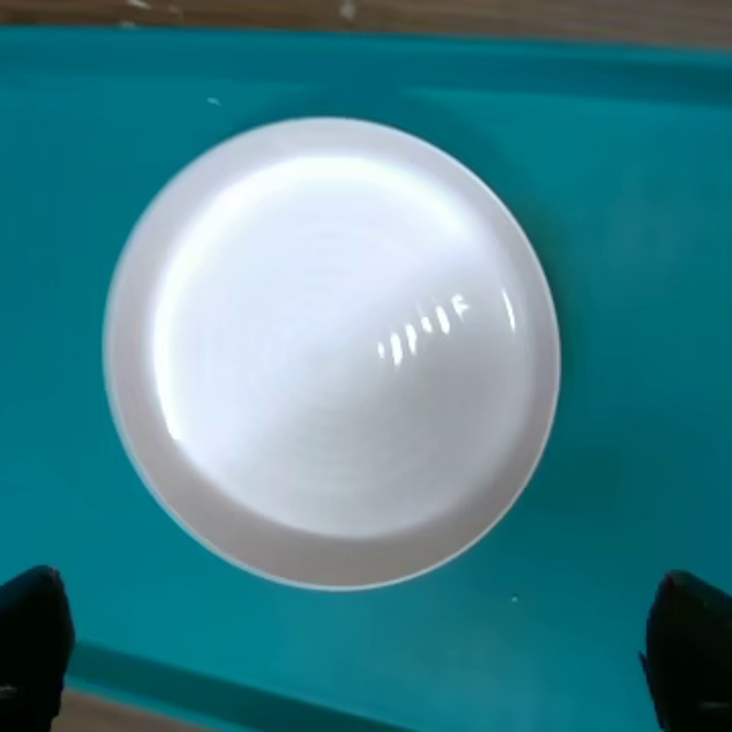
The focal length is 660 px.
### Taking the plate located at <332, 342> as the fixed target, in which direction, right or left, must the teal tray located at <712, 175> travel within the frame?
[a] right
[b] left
b

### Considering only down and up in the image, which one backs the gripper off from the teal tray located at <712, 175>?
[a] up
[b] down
b

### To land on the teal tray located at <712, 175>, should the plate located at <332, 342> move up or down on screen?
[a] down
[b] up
b

